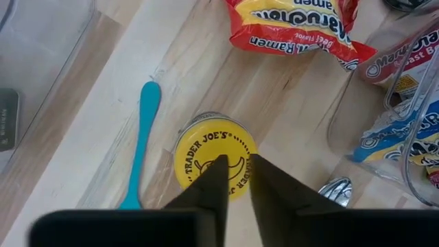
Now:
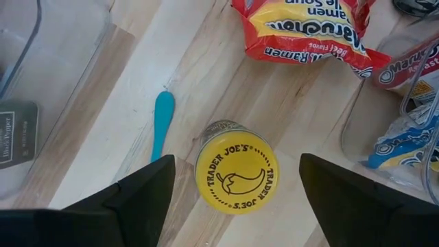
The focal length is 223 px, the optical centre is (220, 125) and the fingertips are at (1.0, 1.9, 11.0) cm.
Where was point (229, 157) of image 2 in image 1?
[207, 144]
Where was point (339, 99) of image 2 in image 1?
[326, 93]
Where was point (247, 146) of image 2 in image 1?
[226, 133]
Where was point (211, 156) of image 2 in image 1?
[189, 142]
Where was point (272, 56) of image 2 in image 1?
[258, 46]
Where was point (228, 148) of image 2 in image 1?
[206, 134]
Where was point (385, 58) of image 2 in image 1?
[371, 51]
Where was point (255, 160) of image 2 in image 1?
[234, 148]
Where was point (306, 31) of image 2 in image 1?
[293, 21]
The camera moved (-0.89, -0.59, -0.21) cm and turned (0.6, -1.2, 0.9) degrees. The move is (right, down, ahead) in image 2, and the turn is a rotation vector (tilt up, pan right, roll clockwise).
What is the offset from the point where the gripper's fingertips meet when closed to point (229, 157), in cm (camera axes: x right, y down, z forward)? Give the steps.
Match in image 1: (207, 144)
Lens distortion: small
With the camera's turn undone = (207, 144) rotated by (-0.6, 1.2, -0.9) degrees = (212, 146)
Shift in x = 212 - 229 = -17 px
Pixels from centre = 212 - 220 = -8 px
Depth = (focal length * move right - pixels from centre * move ahead) / shift = (223 * (-0.89) - (-8) * (-0.21)) / (-17) = (-198.47 - 1.68) / (-17) = -200.15 / (-17) = 11.8 cm
Right of the camera = (x - centre x) * depth / focal length = (229 - 220) * 11.8 / 223 = 0.5 cm
Down from the camera = (y - centre y) * depth / focal length = (157 - 125) * 11.8 / 223 = 1.7 cm
Offset = (right, down, depth) - fingertips = (0.5, 1.7, 11.8) - (1.0, 1.9, 11.0) = (-0.5, -0.2, 0.8) cm
Between the fingers? maybe
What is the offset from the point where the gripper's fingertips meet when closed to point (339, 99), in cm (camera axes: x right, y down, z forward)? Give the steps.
Match in image 1: (326, 93)
Lens distortion: small
With the camera's turn undone = (326, 93) rotated by (-0.6, 1.2, -0.9) degrees = (331, 93)
Shift in x = 331 - 339 = -8 px, too small to triangulate
Estimated depth ≈ 23.7 cm
Right of the camera = (x - centre x) * depth / focal length = (339 - 220) * 23.7 / 223 = 12.6 cm
Down from the camera = (y - centre y) * depth / focal length = (99 - 125) * 23.7 / 223 = -2.8 cm
Offset = (right, down, depth) - fingertips = (12.6, -2.8, 23.7) - (1.0, 1.9, 11.0) = (11.6, -4.7, 12.7) cm
Between the fingers? no
